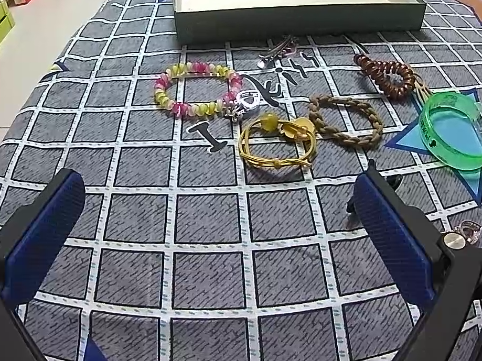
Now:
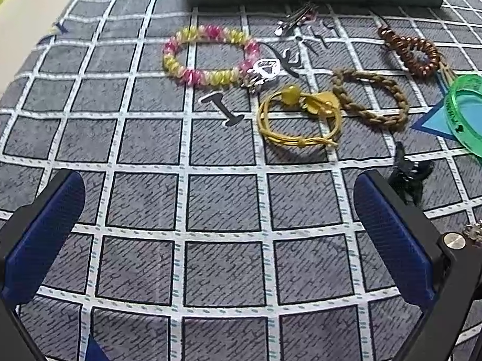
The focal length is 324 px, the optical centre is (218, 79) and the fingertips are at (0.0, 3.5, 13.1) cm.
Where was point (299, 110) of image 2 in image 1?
[277, 135]
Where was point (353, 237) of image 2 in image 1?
[326, 246]
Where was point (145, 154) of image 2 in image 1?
[138, 178]
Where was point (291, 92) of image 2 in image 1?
[270, 119]
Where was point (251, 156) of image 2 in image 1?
[233, 177]
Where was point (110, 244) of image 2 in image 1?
[108, 256]
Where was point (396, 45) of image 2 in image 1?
[371, 70]
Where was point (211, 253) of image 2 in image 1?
[196, 262]
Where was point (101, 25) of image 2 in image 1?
[98, 63]
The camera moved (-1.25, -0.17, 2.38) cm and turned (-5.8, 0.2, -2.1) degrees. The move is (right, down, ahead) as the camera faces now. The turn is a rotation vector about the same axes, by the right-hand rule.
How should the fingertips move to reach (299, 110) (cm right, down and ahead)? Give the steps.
Same point in image 1: (277, 135)
Lens distortion: small
With the camera's turn undone = (277, 135) rotated by (5.8, -0.2, 2.1) degrees = (274, 104)
Disparity in x = 274 − 299 = -25 px
Pixels from centre = 274 − 218 = 56 px
Depth = (focal length × move right − pixels from centre × move ahead) ÷ disparity = (324 × (-1.25) − 56 × 2.38) ÷ (-25) = (-405 − 133.28) ÷ (-25) = -538.28 ÷ (-25) = 21.5 cm
Right of the camera ≈ 5.5 cm
Down from the camera ≈ 2.2 cm
From the fingertips = (right, down, depth) − fingertips = (5.5, 2.2, 21.5) − (0.0, 3.5, 13.1) = (5.5, -1.3, 8.4) cm
Would the fingertips close on that exact spot? no
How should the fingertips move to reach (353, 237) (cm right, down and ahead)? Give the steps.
Same point in image 1: (326, 246)
Lens distortion: too large to triangulate
Depth ≈ 14.2 cm
Right of the camera ≈ 6.9 cm
Down from the camera ≈ 8.1 cm
From the fingertips = (right, down, depth) − fingertips = (6.9, 8.1, 14.2) − (0.0, 3.5, 13.1) = (6.9, 4.6, 1.1) cm
Would the fingertips close on that exact spot? no
